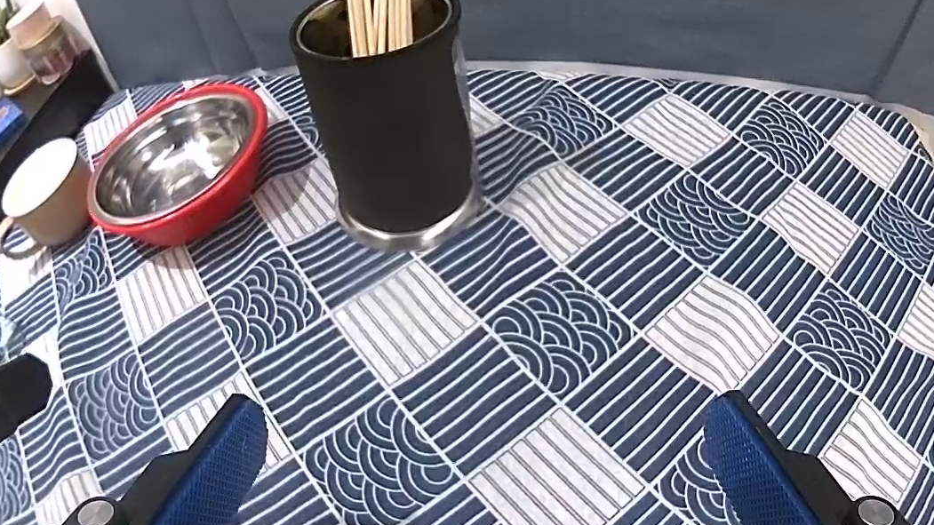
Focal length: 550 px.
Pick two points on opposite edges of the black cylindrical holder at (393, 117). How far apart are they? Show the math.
Real size: about 9.8 cm
Edge pixels: (318, 130), (467, 107)
Size in pixels = sqrt((467 - 318)^2 + (130 - 107)^2) = 151 px
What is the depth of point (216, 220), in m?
0.404
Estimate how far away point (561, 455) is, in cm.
30.0
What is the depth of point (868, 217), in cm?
39.1
